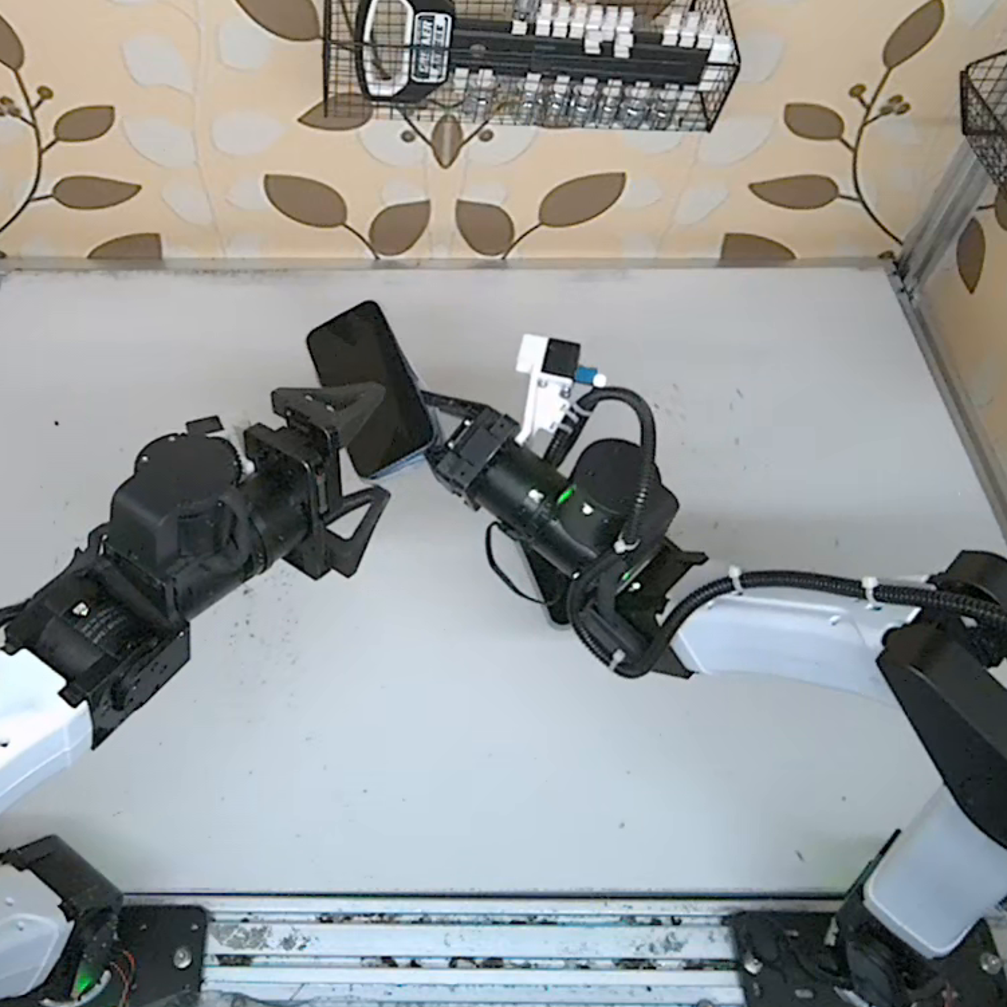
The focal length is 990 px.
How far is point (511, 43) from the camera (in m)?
0.839
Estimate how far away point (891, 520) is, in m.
1.003
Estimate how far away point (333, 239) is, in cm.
123.9
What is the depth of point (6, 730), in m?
0.497
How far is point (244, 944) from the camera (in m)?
0.766
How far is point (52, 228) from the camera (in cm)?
122.5
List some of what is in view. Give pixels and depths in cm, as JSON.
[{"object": "black tool with white bits", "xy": [557, 58], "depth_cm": 83.9}]
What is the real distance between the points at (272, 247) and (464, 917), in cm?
77.4
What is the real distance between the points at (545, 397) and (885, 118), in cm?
61.8
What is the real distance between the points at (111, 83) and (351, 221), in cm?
32.1
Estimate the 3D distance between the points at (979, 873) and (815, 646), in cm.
15.6
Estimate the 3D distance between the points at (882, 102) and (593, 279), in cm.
36.7
